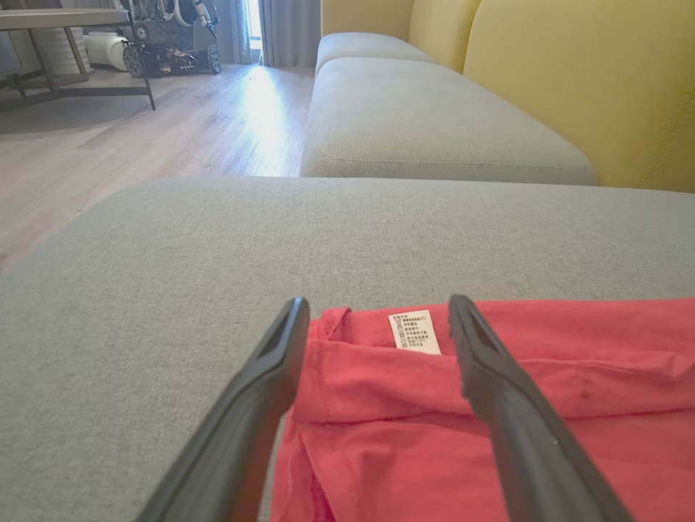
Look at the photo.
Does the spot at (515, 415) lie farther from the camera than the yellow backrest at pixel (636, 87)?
No.
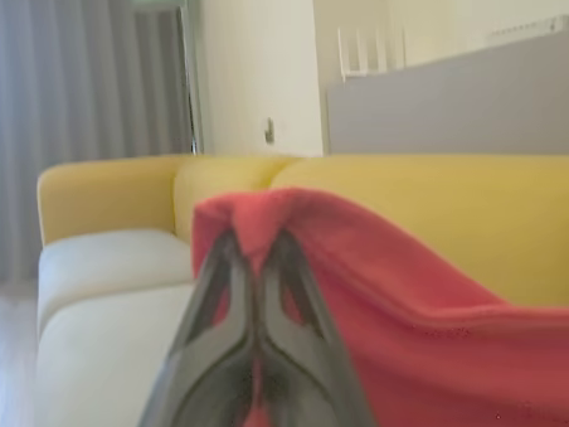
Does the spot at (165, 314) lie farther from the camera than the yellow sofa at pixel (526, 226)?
Yes.
